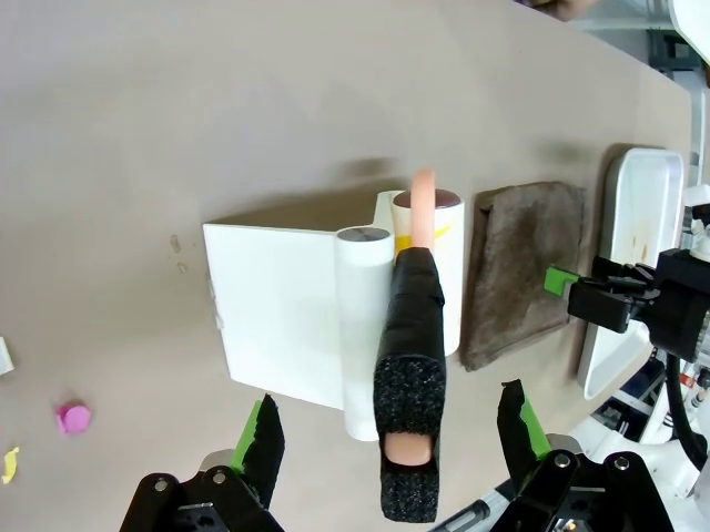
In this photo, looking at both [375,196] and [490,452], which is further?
[490,452]

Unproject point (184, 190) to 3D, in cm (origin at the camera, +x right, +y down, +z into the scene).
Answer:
(-9.3, -4.5, 20.4)

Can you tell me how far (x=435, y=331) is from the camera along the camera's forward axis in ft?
0.393

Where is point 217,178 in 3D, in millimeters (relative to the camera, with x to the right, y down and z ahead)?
(-76, -52, 211)

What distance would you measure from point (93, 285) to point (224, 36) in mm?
155

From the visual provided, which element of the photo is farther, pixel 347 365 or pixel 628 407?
pixel 628 407

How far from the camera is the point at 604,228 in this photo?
42.2cm

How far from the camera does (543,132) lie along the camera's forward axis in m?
0.330

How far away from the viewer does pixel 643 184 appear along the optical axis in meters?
0.473

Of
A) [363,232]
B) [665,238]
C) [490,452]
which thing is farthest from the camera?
[665,238]

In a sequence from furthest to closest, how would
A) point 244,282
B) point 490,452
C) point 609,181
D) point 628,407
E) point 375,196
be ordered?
point 628,407
point 490,452
point 609,181
point 375,196
point 244,282

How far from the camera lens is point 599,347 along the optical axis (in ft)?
1.748

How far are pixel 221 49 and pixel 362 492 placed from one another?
1.257 ft

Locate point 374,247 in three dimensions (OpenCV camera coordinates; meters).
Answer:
(0.008, -0.010, 0.160)

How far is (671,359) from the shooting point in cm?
29.0

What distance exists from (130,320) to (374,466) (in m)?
0.256

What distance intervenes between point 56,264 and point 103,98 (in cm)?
9.3

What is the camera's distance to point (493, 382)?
0.401 meters

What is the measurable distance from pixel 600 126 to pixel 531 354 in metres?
0.274

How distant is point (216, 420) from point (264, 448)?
0.167 m

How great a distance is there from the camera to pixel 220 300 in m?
0.225

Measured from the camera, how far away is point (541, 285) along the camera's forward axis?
37.5 cm

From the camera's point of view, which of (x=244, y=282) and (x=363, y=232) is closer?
(x=363, y=232)
